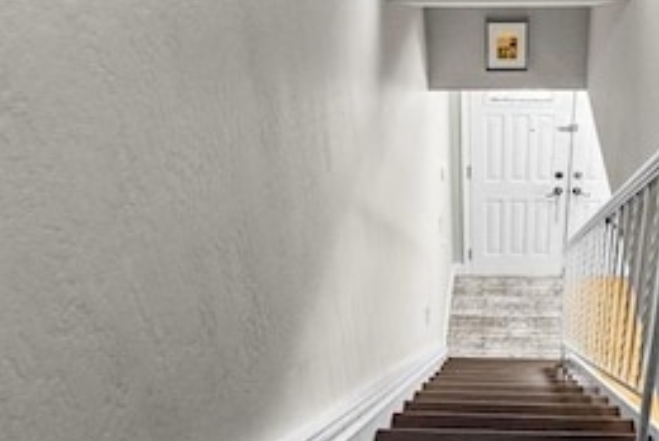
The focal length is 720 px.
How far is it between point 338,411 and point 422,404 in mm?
1406

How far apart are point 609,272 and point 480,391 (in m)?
1.06

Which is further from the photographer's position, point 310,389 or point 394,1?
point 394,1

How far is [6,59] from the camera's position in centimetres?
64

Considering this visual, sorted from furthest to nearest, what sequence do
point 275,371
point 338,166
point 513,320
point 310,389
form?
point 513,320
point 338,166
point 310,389
point 275,371

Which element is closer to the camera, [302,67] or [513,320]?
[302,67]

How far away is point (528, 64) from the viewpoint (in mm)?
4550

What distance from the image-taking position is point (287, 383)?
1497 millimetres

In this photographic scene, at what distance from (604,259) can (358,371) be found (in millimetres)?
1284

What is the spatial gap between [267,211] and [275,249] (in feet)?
0.29

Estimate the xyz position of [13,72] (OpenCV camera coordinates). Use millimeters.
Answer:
(-245, -124, 650)

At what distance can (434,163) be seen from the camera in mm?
4839

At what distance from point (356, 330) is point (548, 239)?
389 centimetres

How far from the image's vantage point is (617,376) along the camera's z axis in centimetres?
267

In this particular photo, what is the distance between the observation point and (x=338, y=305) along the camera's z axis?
6.74 ft

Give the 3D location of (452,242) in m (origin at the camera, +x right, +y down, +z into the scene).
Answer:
(1.05, 0.18, 5.96)

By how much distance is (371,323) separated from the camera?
2.64 meters

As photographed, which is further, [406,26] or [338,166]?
[406,26]

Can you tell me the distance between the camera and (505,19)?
4.36m

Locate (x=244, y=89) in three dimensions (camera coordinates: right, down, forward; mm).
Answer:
(-128, -217, 1225)

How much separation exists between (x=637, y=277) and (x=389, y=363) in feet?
3.71

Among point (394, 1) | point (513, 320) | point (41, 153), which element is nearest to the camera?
point (41, 153)

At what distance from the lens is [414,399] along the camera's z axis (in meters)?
3.38
